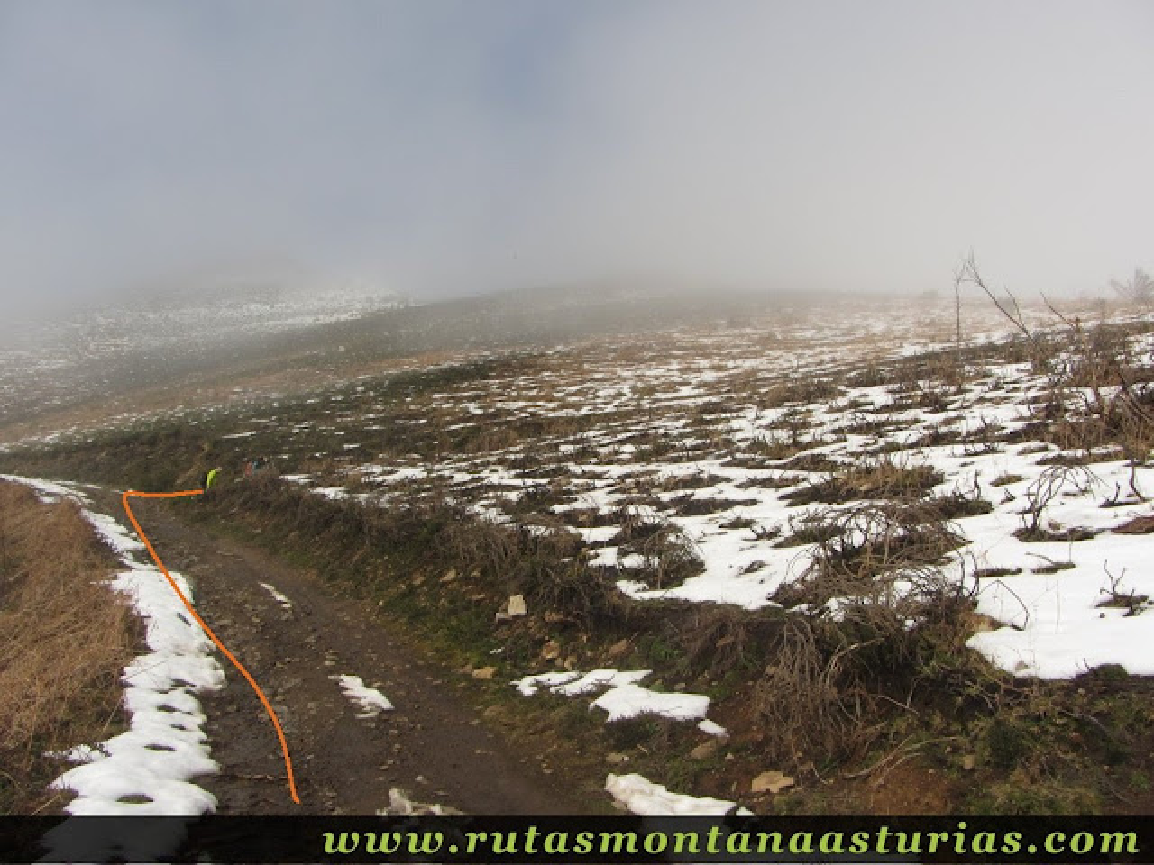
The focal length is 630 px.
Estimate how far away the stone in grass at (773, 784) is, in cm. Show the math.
Edge pixels: (751, 782), (795, 782)
Actual size ≈ 32.4 cm
Size in the image = 795 - 751 = 44 px
Distance from the camera = focal length · actual size / size in the image = 630 · 32.4 / 44 = 463.9 cm
